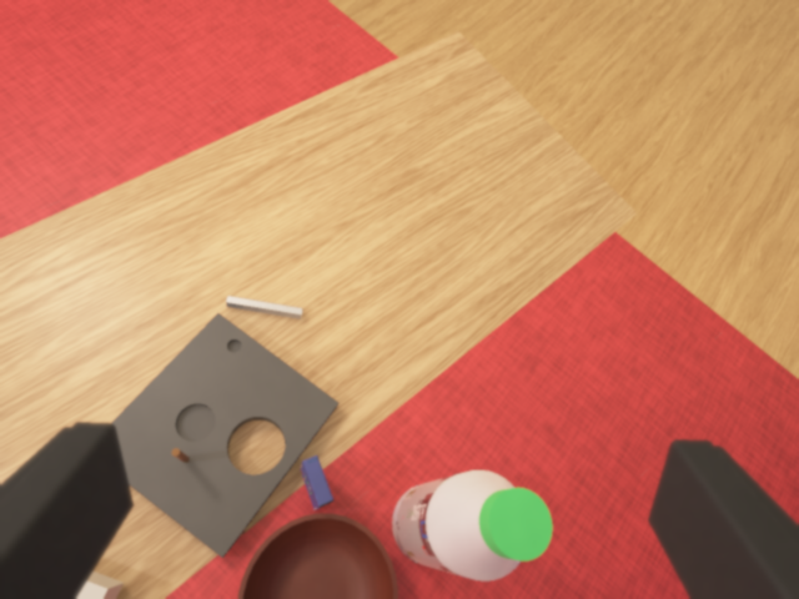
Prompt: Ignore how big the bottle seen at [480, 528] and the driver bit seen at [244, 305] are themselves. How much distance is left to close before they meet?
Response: Approx. 15.2cm

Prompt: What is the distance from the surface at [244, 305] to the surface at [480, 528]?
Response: Approx. 24.5cm

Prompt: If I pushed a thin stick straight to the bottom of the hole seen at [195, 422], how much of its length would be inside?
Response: Approx. 0.5cm

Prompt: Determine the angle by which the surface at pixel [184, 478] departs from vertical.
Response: Approx. 90°

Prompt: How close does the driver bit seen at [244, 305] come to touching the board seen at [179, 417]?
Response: Approx. 1.0cm

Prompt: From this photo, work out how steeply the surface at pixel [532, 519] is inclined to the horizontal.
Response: Approx. 0°

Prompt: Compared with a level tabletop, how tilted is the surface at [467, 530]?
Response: Approx. 66°

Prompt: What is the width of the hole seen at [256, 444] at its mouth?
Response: Approx. 3.9cm

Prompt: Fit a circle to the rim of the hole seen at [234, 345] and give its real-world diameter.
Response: Approx. 1.0cm

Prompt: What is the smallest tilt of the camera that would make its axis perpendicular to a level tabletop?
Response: Approx. 26°

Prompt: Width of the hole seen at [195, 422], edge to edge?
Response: Approx. 2.6cm

